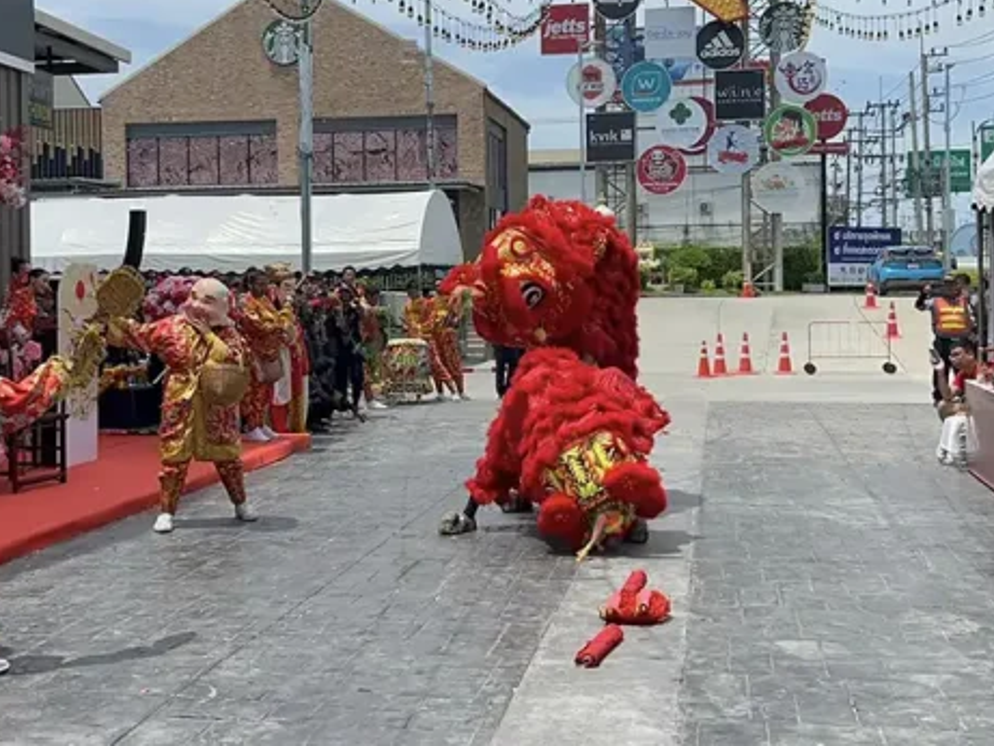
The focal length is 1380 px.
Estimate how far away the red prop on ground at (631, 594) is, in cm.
610.9
